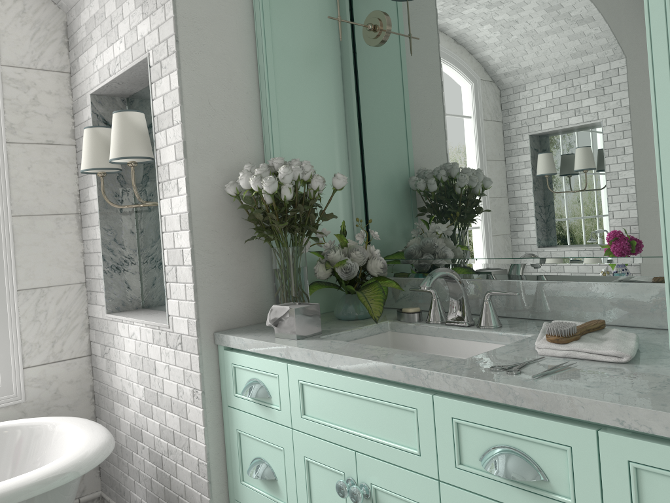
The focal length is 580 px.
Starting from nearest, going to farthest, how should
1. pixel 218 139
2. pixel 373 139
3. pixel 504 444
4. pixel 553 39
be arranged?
pixel 504 444, pixel 553 39, pixel 218 139, pixel 373 139

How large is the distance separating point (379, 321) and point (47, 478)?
1.25 meters

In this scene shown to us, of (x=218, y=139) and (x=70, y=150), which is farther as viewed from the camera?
(x=70, y=150)

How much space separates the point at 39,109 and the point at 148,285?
3.50ft

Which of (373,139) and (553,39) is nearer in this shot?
(553,39)

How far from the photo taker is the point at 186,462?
7.51 feet

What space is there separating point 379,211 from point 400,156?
0.86 ft

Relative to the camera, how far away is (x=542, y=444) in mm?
1210

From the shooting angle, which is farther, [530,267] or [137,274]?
[137,274]

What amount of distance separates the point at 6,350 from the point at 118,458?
754 mm

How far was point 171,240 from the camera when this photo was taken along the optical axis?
2281mm

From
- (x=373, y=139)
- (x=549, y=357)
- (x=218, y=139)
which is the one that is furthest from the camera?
(x=373, y=139)

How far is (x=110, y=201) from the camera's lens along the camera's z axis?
2.72 m

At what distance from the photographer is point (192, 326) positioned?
7.17 ft

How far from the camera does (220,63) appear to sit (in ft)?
7.51

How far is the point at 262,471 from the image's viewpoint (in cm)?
198

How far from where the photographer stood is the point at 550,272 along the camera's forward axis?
1.92m

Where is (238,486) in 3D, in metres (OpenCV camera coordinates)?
(-0.36, 0.96, 2.15)

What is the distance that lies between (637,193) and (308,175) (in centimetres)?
106

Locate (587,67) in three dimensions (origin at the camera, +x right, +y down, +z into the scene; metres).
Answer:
(0.79, -0.50, 1.81)

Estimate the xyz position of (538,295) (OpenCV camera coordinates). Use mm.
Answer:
(690, 232, 1961)

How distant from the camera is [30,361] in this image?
2881 millimetres

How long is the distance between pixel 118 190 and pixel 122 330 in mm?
706
